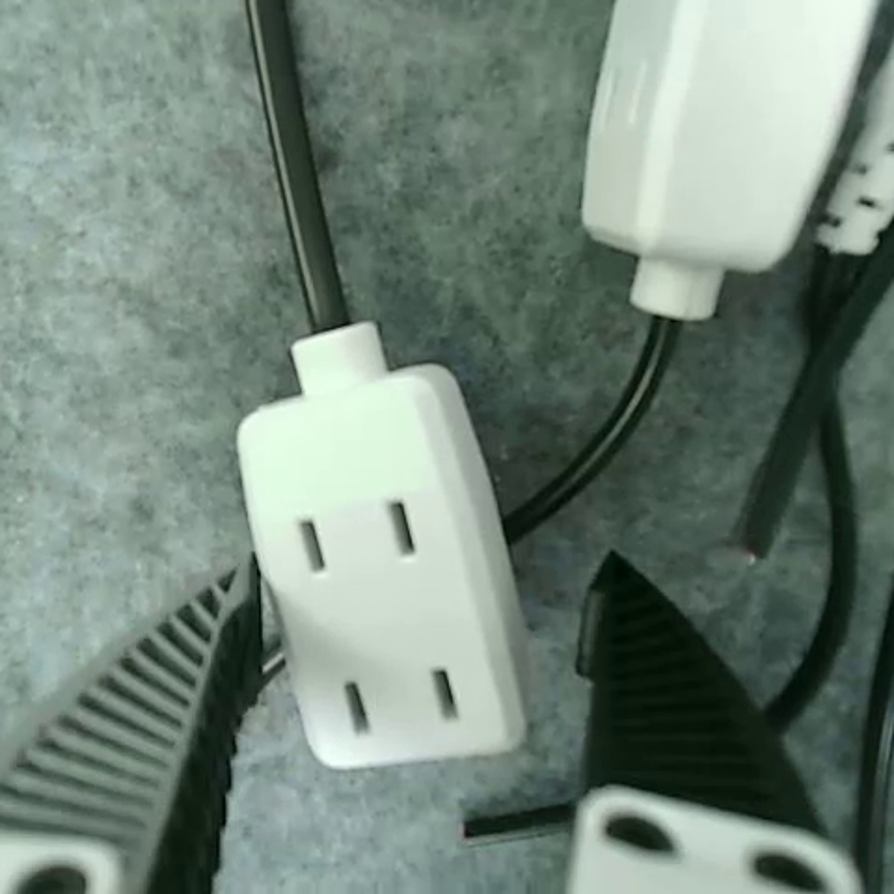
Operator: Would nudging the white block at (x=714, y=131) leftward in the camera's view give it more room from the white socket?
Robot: no
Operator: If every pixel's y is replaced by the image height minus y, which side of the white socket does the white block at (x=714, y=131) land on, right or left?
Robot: right
